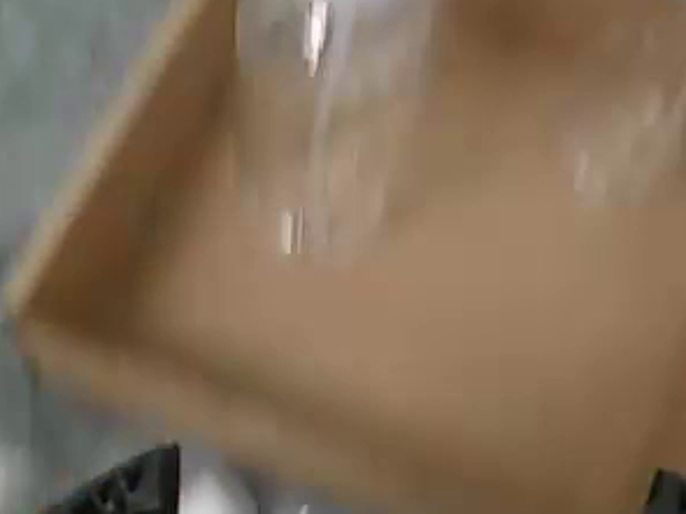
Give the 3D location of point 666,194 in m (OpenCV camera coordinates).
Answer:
(0.113, -0.022, 0.372)

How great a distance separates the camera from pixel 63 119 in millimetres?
352

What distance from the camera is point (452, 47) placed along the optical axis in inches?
15.57

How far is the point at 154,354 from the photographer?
335 millimetres

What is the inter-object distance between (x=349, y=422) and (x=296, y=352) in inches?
1.13

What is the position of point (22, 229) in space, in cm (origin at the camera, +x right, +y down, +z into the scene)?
(-10.4, -0.9, 33.6)

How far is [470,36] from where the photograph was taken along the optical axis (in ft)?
1.29

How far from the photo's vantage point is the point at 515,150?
37.6 cm

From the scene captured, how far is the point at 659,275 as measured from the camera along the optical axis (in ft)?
1.18

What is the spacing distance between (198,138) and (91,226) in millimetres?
78

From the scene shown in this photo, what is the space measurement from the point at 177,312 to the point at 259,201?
0.05 meters

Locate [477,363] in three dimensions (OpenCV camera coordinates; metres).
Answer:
(0.043, 0.034, 0.338)

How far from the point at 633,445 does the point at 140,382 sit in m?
0.16

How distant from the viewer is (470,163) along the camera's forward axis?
0.37 m

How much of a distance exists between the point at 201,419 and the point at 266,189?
81 mm

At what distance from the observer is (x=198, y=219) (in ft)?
1.17

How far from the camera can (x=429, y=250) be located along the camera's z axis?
13.95 inches

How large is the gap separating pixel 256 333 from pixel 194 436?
0.05 metres
